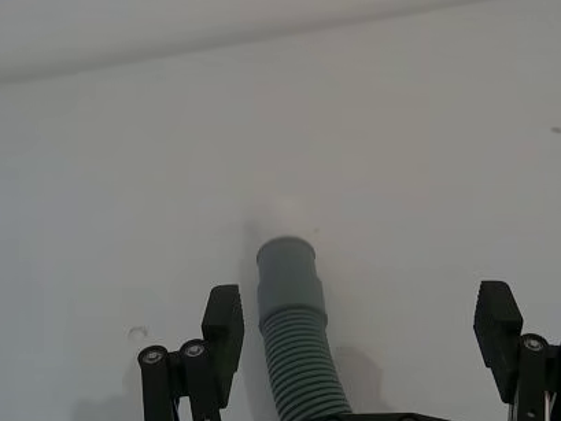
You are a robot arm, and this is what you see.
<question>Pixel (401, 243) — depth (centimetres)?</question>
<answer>24.6 cm</answer>
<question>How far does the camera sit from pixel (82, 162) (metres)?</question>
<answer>0.287 m</answer>
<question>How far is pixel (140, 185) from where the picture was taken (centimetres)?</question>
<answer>27.5 cm</answer>
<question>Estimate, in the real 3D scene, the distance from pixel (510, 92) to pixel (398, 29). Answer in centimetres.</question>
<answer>9.8 cm</answer>
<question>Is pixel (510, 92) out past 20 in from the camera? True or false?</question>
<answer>False</answer>
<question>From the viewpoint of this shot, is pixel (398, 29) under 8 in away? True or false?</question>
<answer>False</answer>
